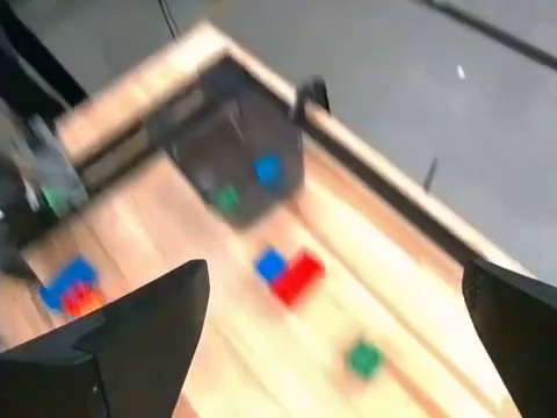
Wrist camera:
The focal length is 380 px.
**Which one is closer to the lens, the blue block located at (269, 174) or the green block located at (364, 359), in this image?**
The green block

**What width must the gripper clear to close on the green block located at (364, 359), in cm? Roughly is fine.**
~3 centimeters

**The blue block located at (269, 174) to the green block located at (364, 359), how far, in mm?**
~242 millimeters

